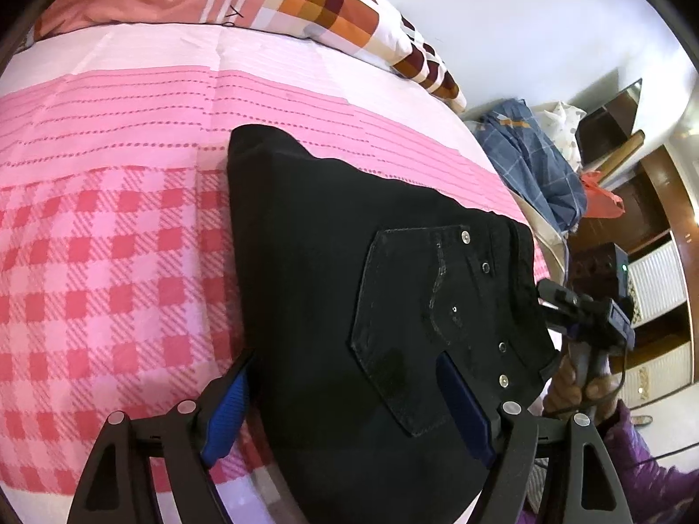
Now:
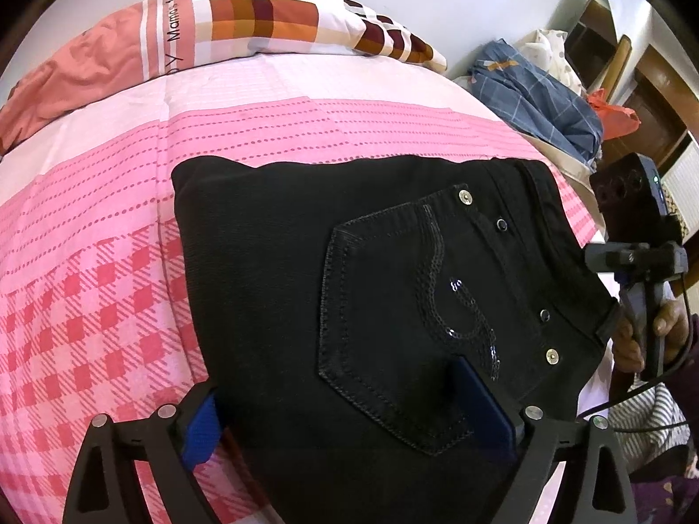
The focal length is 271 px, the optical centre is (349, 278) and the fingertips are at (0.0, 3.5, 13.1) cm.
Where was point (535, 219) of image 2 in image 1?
[511, 270]
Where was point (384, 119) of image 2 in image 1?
[405, 144]
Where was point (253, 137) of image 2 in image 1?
[296, 121]
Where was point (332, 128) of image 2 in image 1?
[363, 138]
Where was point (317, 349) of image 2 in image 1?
[352, 325]
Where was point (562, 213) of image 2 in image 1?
[532, 271]
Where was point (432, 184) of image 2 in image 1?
[445, 218]
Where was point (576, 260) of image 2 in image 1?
[535, 312]
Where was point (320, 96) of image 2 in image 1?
[357, 103]
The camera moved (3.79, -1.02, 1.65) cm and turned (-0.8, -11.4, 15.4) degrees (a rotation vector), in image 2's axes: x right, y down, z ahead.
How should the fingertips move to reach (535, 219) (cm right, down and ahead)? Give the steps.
Same point in image 1: (511, 270)
Lens distortion: too large to triangulate
Estimated depth ≈ 15.3 cm
Right of the camera ≈ 13.0 cm
Down from the camera ≈ -4.1 cm
Offset = (right, down, depth) - fingertips = (13.0, -4.1, 15.3) - (0.0, 3.5, 13.1) = (13.0, -7.6, 2.2) cm
Between the fingers? no
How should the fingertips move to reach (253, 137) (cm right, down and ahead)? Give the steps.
Same point in image 1: (296, 121)
Lens distortion: large, but it has little effect on this depth
Without the rotation = (296, 121) rotated by (0.8, 11.4, -15.4) degrees = (311, 133)
Disparity in x = 311 - 253 = 58 px
Pixels from centre = 311 - 349 = -38 px
Depth = (focal length · move right - pixels from centre · move ahead) / disparity = (271 · 3.79 - (-38) · 1.65) / 58 = (1027.09 - (-62.7)) / 58 = 1089.79 / 58 = 18.8 cm
Right of the camera ≈ -7.7 cm
Down from the camera ≈ -11.4 cm
Offset = (right, down, depth) - fingertips = (-7.7, -11.4, 18.8) - (0.0, 3.5, 13.1) = (-7.7, -14.9, 5.7) cm
Between the fingers? no
